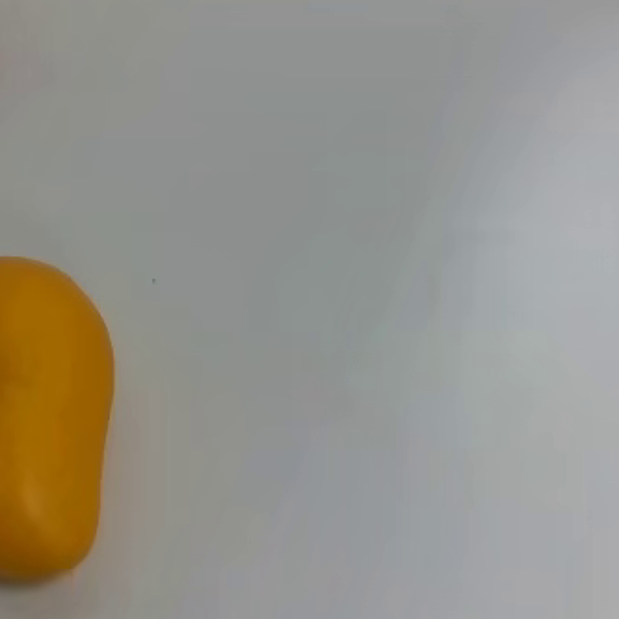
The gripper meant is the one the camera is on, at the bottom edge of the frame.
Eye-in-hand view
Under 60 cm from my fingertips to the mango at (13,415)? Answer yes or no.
yes
